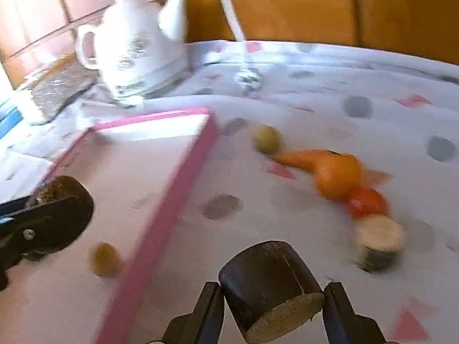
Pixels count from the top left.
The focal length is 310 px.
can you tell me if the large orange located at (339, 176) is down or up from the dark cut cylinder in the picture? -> up
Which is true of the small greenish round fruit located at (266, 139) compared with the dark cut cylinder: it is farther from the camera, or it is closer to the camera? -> farther
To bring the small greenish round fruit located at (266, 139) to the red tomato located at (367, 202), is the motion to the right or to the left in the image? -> right
